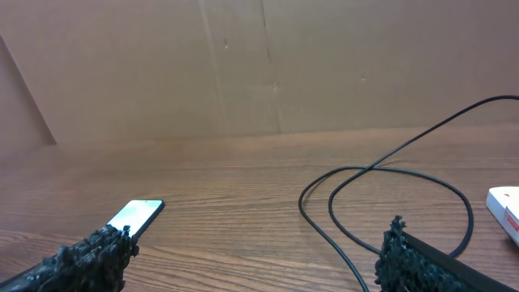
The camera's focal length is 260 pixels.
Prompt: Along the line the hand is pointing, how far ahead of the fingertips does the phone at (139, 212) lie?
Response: 11.1 in

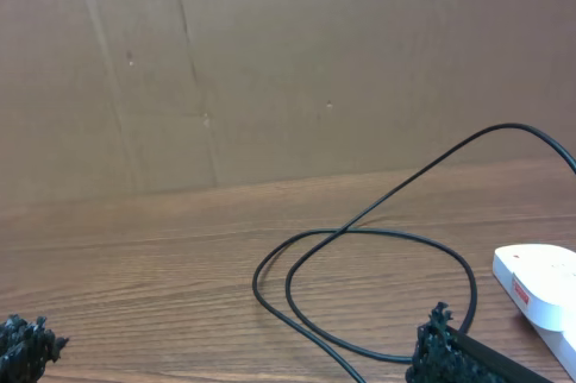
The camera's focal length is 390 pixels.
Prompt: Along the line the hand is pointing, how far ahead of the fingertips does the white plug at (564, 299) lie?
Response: 5.1 in

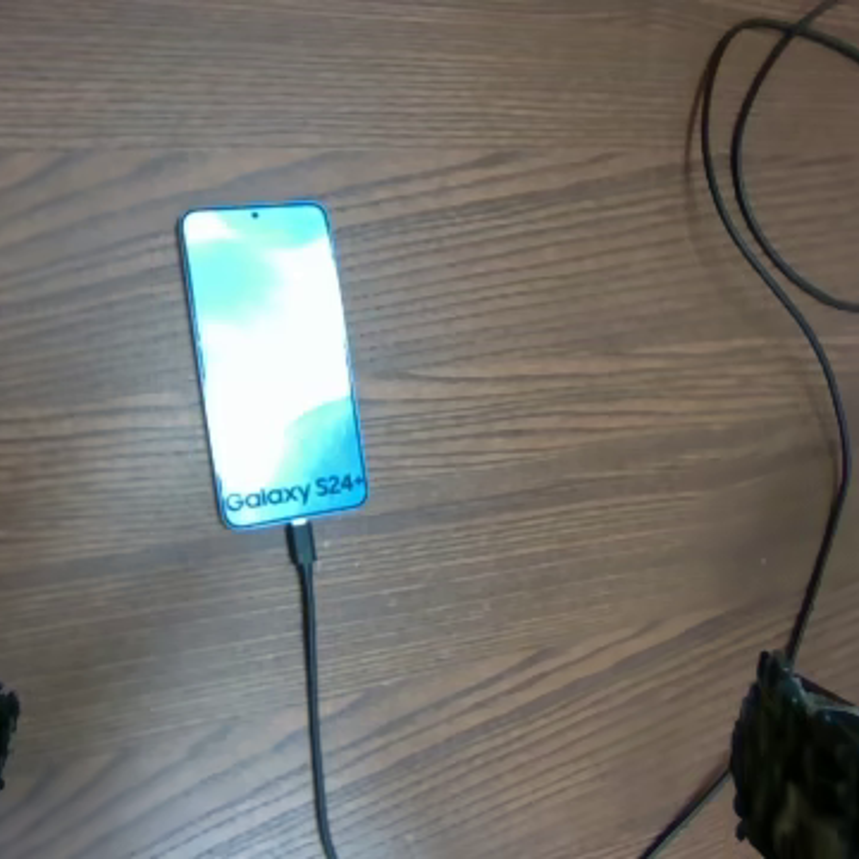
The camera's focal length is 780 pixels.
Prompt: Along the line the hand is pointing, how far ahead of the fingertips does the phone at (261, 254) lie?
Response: 12.3 in

